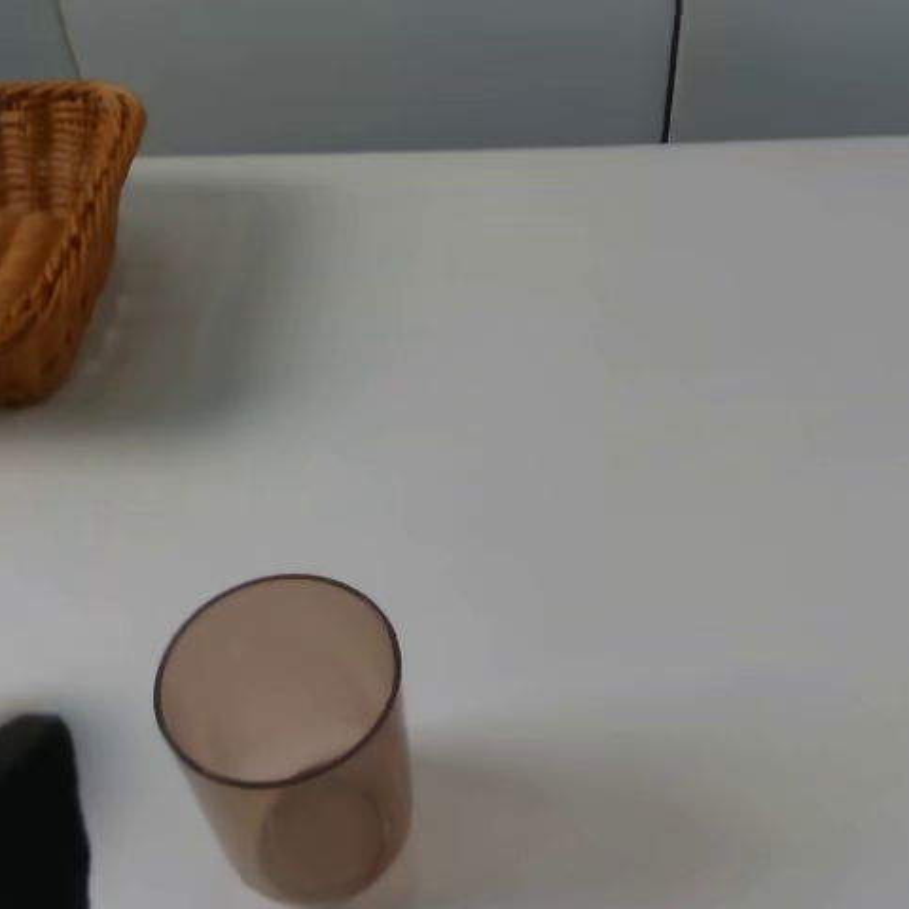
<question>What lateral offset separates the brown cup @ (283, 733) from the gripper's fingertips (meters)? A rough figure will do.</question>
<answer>0.07 m to the left</answer>
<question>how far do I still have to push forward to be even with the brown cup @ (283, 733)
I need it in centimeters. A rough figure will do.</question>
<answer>24 cm</answer>
